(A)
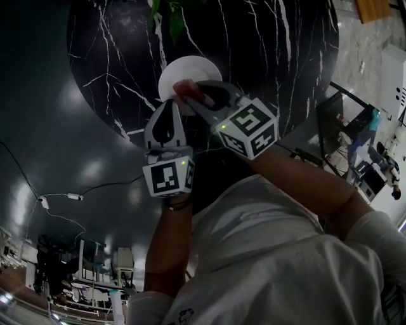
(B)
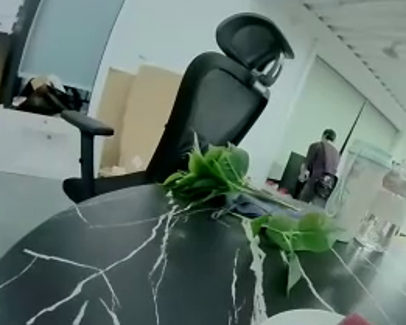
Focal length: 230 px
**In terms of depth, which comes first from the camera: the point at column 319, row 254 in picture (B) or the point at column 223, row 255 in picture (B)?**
point at column 223, row 255 in picture (B)

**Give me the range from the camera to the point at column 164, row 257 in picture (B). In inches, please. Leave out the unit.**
9.1

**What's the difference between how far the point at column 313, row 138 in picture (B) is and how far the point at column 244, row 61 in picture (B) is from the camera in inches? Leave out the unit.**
114.8

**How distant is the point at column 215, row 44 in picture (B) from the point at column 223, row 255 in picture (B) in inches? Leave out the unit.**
115.4

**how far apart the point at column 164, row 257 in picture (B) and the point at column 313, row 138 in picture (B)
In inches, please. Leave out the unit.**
156.9

